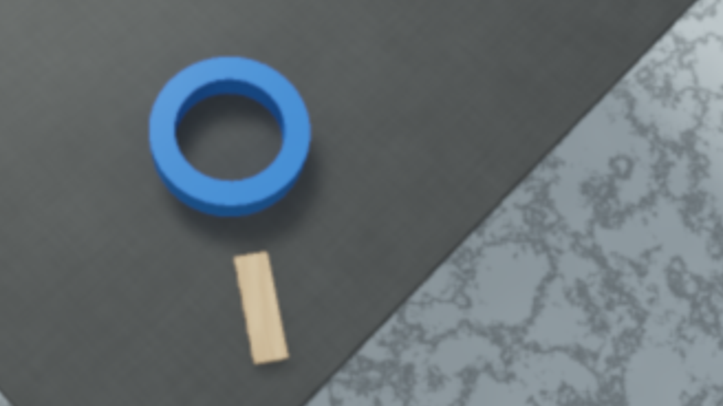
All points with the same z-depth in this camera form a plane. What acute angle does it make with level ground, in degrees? 21 degrees
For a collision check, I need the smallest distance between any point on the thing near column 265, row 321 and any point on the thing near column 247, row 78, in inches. 1.2 inches
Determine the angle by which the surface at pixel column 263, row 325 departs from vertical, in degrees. 90 degrees
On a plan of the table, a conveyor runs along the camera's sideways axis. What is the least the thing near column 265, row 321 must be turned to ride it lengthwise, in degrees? 77 degrees
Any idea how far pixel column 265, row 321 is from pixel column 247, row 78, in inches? 6.6 inches
